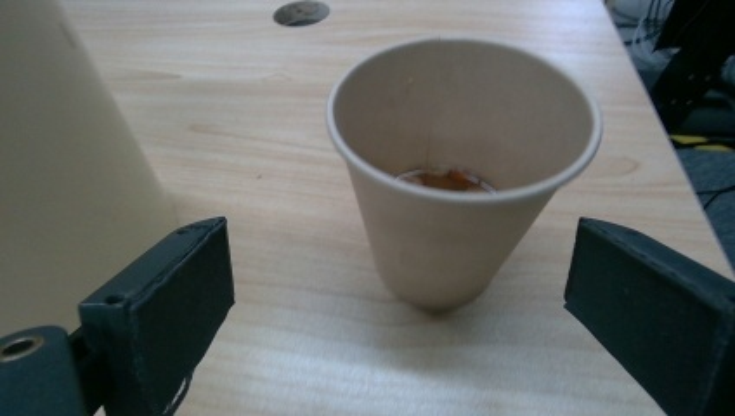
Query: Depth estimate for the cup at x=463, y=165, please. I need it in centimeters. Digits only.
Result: 16.4
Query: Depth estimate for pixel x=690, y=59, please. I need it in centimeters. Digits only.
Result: 102.6
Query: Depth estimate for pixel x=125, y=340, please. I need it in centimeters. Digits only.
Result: 5.5
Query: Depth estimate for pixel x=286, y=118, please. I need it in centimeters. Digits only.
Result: 23.6
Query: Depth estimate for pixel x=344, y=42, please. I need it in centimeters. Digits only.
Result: 29.2
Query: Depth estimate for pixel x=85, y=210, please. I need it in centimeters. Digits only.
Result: 12.5
